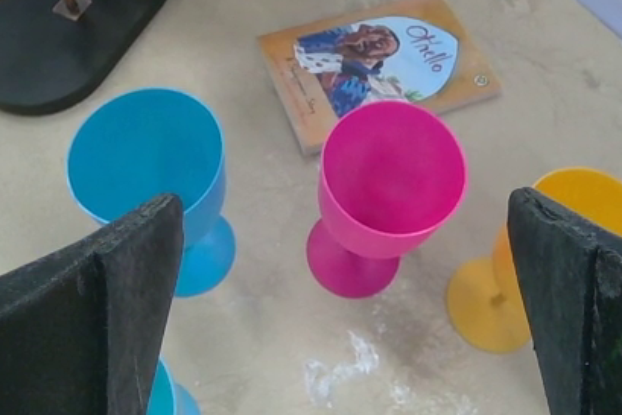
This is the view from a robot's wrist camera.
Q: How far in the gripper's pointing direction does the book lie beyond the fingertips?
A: It's 34.3 centimetres.
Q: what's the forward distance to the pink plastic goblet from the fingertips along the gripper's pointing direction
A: I'd say 15.0 centimetres.
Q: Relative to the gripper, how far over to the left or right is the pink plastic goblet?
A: It comes to 3.3 centimetres to the right.
